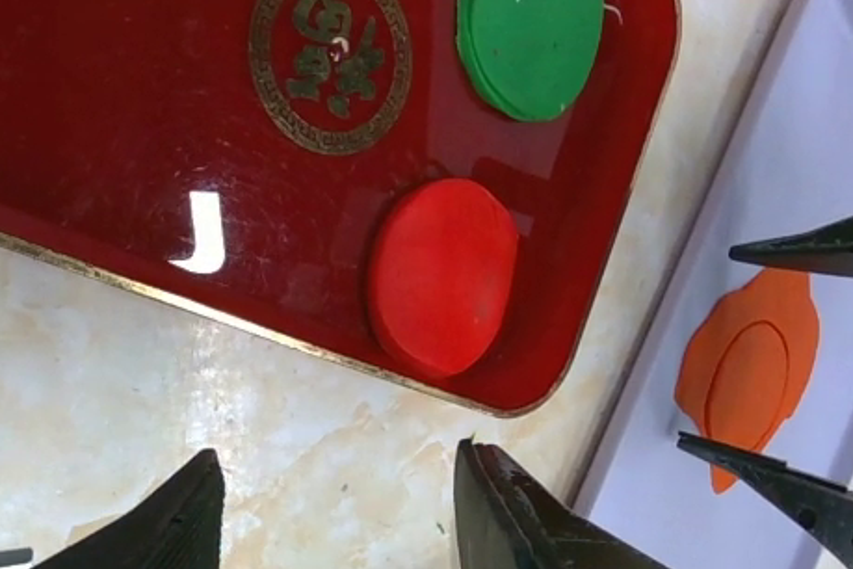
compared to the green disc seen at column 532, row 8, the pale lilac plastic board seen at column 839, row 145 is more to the right in this shot.
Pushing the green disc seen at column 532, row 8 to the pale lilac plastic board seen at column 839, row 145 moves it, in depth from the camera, farther
